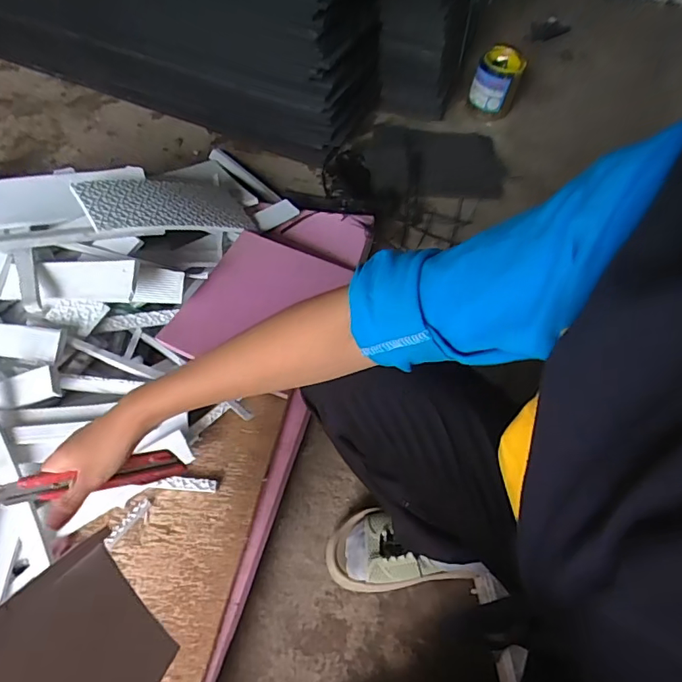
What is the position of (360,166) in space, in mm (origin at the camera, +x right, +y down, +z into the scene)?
(44, -397, 1135)

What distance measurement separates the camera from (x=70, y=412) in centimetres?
65.8

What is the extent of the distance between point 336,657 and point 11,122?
1.266 metres

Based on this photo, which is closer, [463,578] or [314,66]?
[463,578]

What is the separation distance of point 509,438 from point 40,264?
27.25 inches

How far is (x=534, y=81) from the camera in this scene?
1.430 metres

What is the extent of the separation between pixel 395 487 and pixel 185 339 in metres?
0.438

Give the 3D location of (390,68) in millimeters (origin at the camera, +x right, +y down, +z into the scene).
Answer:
(123, -678, 1237)

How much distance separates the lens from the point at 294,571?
678 mm

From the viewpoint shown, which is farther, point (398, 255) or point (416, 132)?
point (416, 132)

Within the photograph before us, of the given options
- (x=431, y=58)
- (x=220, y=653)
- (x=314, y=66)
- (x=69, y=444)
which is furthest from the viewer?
(x=431, y=58)

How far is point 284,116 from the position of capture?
1.102 metres

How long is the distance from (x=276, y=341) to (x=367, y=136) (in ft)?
3.445

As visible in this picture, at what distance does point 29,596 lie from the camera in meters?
0.396

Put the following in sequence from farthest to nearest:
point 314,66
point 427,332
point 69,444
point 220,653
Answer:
point 314,66 → point 220,653 → point 69,444 → point 427,332

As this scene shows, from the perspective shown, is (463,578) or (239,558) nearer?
(239,558)

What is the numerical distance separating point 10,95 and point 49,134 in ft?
0.716

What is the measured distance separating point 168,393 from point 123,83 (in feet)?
3.715

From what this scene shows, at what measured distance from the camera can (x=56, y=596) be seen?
41.6cm

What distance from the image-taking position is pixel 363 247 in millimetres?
930

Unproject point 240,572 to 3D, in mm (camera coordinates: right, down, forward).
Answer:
(-123, 285, 612)

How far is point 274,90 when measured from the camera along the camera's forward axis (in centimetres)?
108.0

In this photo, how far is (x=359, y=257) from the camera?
36.33 inches
